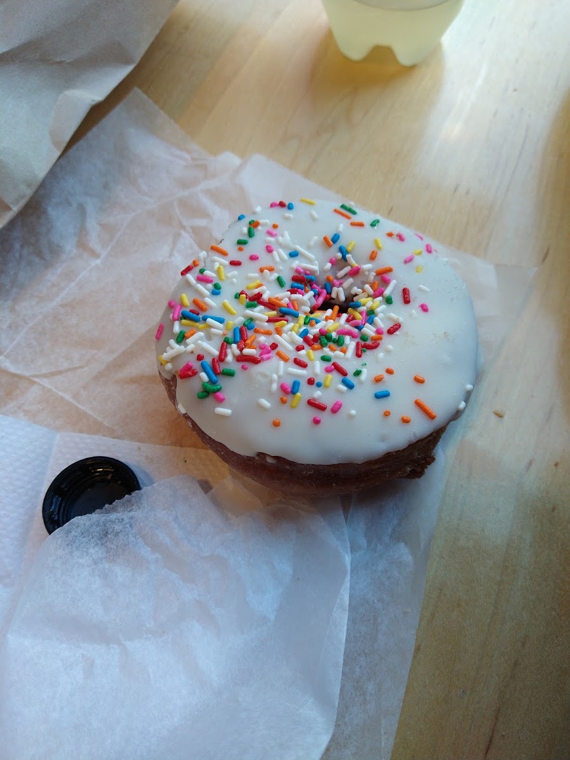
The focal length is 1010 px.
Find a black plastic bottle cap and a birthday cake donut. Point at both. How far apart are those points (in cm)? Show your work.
Black plastic bottle cap: at (86, 489), depth ≈ 30.7 cm
Birthday cake donut: at (319, 346), depth ≈ 28.6 cm
Offset across the image ≈ 8.2 cm
Depth offset = 30.7 - 28.6 = 2.1 cm
Straight-line distance = √(offset across the image² + depth offset²) = √(8.2² + 2.1²) = 8.5 cm
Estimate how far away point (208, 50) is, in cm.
39.5
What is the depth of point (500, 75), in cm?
38.7
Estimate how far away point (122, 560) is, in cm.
28.4
